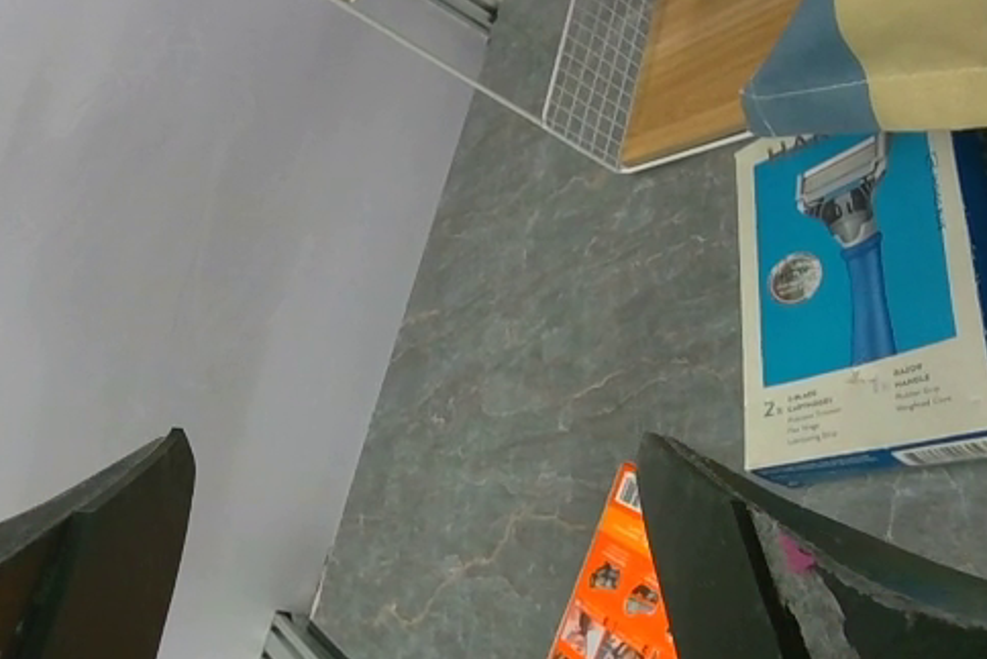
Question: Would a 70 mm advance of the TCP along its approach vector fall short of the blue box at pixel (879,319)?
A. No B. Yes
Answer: B.

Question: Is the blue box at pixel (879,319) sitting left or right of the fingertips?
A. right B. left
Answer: A.

